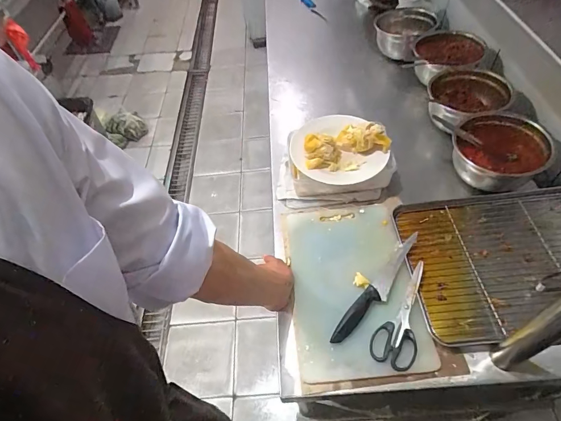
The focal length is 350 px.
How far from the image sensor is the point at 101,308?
0.883ft

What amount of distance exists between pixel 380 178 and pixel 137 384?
63.1 cm

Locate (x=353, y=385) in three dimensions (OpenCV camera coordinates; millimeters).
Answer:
(122, 291, 580)

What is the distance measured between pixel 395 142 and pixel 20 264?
39.85 inches

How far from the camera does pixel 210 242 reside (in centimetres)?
39.0

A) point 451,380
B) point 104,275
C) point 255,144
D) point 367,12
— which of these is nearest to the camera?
point 104,275

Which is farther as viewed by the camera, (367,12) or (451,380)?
(367,12)

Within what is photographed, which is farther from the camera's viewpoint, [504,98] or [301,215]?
[504,98]

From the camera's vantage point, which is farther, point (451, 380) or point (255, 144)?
point (255, 144)

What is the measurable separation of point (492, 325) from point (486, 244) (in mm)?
169

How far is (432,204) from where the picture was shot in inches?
30.42

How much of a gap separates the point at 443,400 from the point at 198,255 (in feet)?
2.48

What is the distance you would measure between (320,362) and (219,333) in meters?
1.02

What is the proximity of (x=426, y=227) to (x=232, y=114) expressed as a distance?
80.68 inches

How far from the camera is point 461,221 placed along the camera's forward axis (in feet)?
2.41

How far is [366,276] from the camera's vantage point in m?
0.68

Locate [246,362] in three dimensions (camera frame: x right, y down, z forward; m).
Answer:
(-0.141, 0.624, 1.429)

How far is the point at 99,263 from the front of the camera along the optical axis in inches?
10.44

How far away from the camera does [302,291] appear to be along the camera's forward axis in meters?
0.69

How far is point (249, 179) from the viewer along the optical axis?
2.11 m

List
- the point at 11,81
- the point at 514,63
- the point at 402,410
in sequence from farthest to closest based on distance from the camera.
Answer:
the point at 514,63 > the point at 402,410 > the point at 11,81

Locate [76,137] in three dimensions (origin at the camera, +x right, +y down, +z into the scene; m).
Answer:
(-0.156, -0.056, 0.267)

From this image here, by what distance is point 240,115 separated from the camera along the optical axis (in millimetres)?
2485
